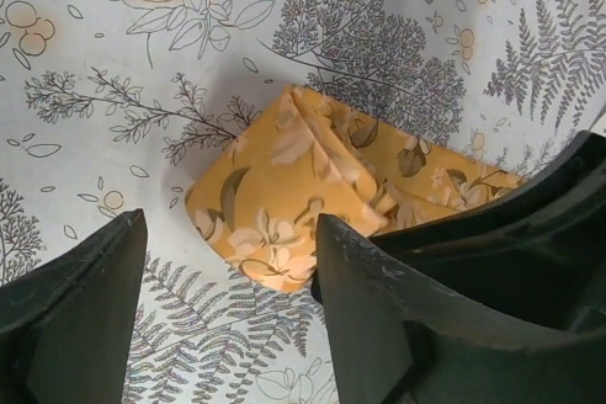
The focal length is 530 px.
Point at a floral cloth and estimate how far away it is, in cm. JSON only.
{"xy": [318, 159], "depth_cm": 17.9}
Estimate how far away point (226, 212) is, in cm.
19.2
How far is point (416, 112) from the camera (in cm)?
27.1
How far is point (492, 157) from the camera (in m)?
0.31
